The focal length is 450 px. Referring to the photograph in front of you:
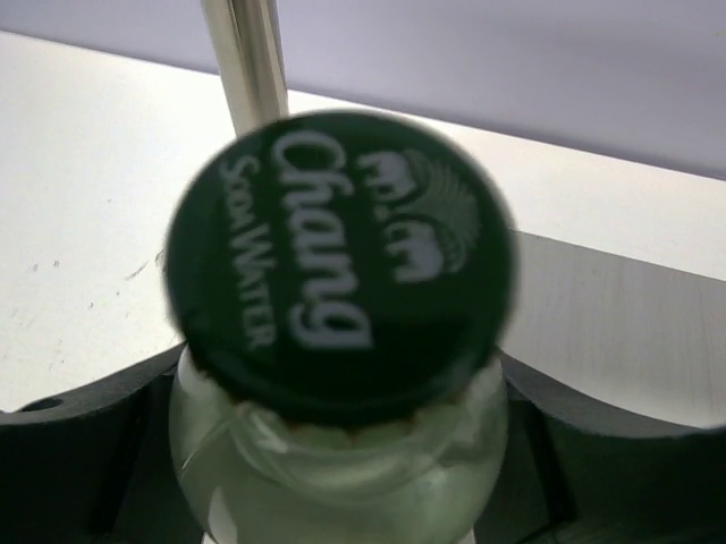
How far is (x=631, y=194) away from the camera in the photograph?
0.319 metres

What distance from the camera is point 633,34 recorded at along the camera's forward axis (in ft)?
0.866

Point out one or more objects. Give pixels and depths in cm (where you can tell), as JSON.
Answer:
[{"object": "clear bottle", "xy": [340, 481]}, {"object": "green cap", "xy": [340, 260], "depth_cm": 8.9}]

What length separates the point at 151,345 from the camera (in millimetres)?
263

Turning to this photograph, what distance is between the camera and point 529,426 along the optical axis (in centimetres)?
7.5

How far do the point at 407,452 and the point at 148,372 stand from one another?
0.059 meters

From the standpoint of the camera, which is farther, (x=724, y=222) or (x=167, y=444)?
(x=724, y=222)

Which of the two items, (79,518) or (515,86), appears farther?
(515,86)

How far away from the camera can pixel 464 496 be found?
7.7 cm

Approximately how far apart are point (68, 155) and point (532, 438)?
372mm

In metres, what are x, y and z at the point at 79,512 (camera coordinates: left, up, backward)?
(0.043, -0.036, -0.067)

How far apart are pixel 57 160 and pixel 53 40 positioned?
145mm

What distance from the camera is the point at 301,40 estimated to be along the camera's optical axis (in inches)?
12.77

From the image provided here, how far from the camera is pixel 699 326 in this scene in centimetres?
21.3

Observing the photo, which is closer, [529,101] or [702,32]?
[702,32]

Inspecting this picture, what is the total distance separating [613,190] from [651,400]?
17.9 centimetres

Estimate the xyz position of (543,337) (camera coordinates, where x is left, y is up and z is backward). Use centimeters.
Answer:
(-8.6, -2.9, -20.8)

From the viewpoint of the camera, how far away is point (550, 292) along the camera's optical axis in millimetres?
218
